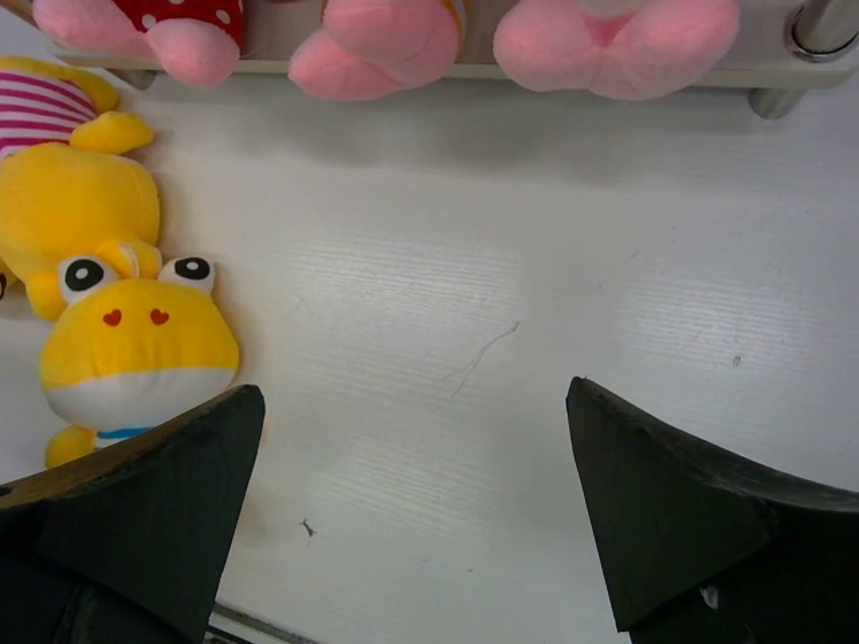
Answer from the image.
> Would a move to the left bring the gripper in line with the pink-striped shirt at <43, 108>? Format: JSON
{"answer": true}
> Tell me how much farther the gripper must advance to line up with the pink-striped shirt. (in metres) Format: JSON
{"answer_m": 0.274}
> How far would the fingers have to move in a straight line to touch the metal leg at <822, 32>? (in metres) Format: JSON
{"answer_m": 0.241}
